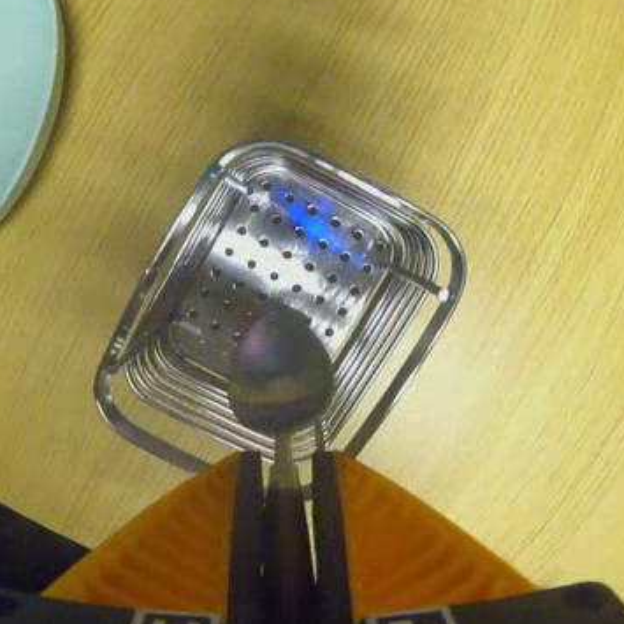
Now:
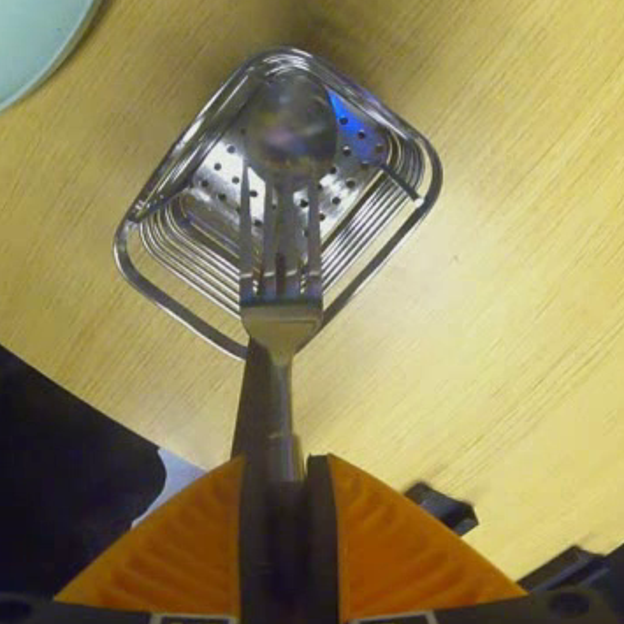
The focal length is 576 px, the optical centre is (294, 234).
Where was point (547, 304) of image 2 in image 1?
[591, 375]
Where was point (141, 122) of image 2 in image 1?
[114, 253]
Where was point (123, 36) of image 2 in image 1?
[83, 156]
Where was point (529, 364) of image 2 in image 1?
[585, 441]
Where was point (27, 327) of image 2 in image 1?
[28, 484]
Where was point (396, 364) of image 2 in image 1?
[444, 471]
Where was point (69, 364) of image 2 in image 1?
[82, 520]
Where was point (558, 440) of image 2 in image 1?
out of view
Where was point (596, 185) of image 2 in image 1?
[614, 239]
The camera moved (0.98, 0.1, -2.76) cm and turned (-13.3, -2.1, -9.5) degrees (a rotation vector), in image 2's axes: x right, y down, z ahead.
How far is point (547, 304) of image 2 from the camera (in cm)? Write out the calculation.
Same point in image 1: (591, 375)
Lens distortion: too large to triangulate
Depth by eye ≈ 28.9 cm
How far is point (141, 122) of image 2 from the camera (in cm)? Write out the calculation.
Same point in image 1: (114, 253)
Lens distortion: too large to triangulate
Depth by eye ≈ 27.8 cm
